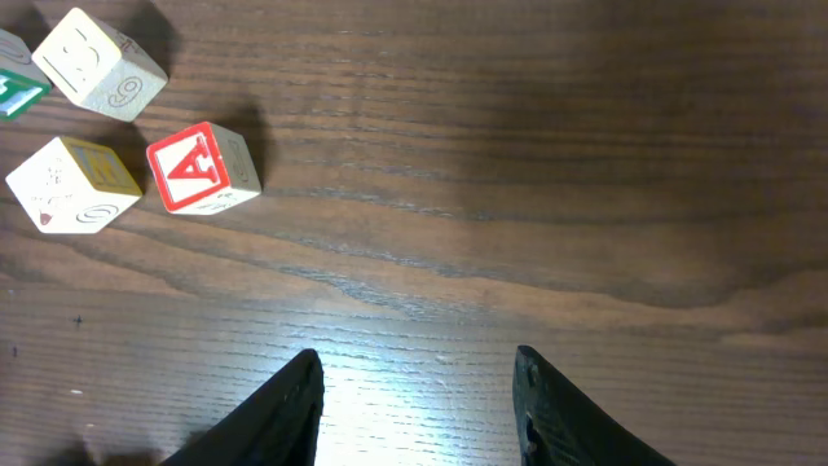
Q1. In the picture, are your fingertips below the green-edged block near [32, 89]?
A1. yes

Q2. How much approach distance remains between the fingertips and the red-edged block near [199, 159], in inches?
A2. ~3.7 in

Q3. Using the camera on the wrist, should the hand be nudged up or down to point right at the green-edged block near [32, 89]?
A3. up

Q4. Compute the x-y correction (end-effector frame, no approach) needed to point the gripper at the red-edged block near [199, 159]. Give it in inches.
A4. 3.4 in left; 1.1 in up

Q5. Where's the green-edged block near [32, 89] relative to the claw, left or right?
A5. left

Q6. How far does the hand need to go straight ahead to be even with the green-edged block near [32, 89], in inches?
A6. ~5.4 in

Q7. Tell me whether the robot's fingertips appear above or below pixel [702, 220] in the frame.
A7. below

